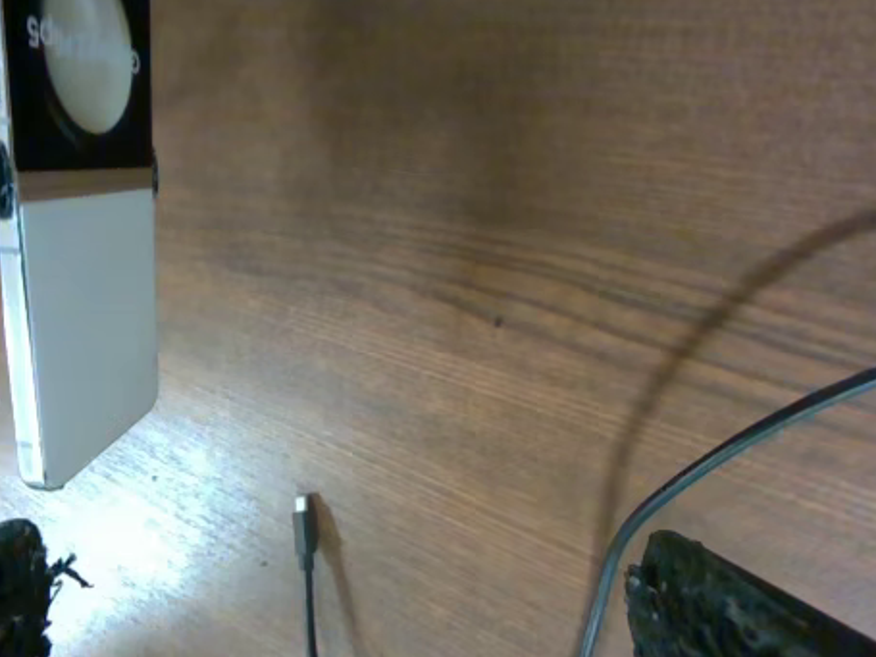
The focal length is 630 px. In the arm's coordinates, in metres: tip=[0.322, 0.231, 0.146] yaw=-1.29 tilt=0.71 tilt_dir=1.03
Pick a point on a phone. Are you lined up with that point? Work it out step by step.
Phone: pixel (64, 31)
Going straight down, the gripper lands at: (561, 448)
Gap right in the image ≈ -0.087 m
Gap up in the image ≈ 0.111 m
Image right, in the arm's axes = (cos(yaw), sin(yaw)) = (cos(-1.29), sin(-1.29)) = (0.277, -0.961)
Image up, in the arm's axes = (-sin(yaw), cos(yaw)) = (0.961, 0.277)
Move = gap right × image right + gap up × image up = -0.087 × (0.277, -0.961) + 0.111 × (0.961, 0.277) = (0.083, 0.114) m
Goal = tip + move = (0.322, 0.231) + (0.083, 0.114) = (0.405, 0.345) m
Distance to move = √(0.083² + 0.114²) = 0.141 m
Lined up (within 0.02 m)? 0.141 ≥ 0.02, so no
